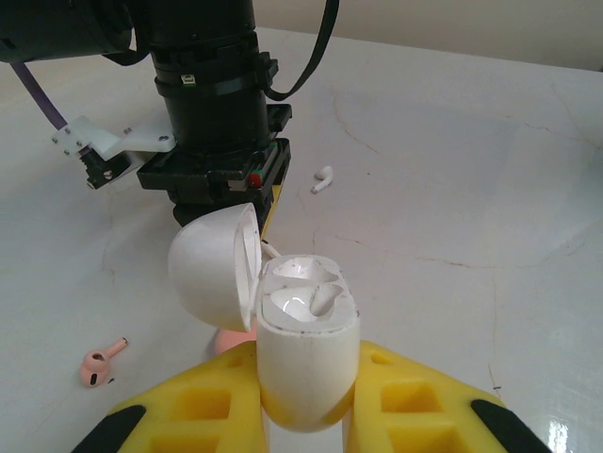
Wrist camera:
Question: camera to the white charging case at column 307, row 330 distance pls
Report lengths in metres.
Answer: Roughly 0.064 metres.

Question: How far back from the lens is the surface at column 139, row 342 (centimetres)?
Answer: Somewhere near 23.6 centimetres.

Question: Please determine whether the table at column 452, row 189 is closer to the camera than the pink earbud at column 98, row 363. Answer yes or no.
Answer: no

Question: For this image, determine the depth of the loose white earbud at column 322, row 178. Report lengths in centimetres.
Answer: It's roughly 35.2 centimetres from the lens.

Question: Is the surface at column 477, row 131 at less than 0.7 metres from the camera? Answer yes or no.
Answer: yes

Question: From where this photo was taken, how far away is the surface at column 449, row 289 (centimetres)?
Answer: The camera is 25.8 centimetres from the surface at column 449, row 289.

